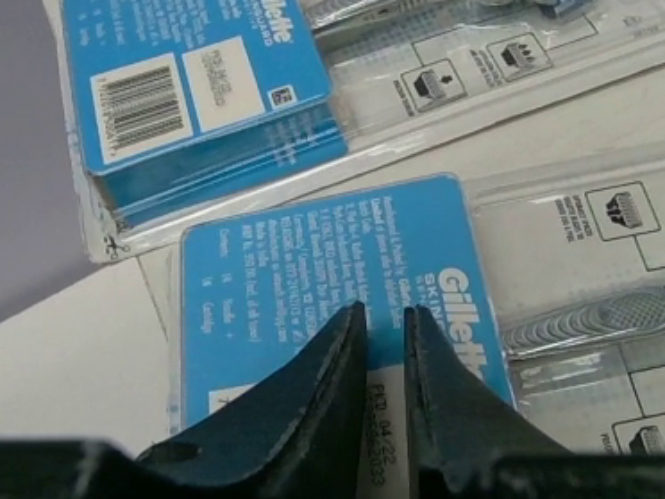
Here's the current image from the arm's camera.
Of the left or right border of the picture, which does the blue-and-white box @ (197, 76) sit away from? right
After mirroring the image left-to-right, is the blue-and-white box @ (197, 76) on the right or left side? right
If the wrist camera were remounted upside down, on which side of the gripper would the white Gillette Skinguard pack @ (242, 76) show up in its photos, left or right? right
